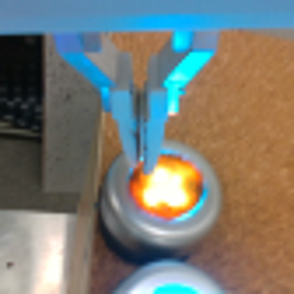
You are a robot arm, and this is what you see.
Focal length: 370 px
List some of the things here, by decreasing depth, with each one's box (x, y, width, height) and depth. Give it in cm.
black keyboard: [0, 35, 42, 98], 171.9 cm
round silver metal container: [102, 140, 118, 119], 18.8 cm
round silver metal container: [112, 262, 112, 32], 16.8 cm

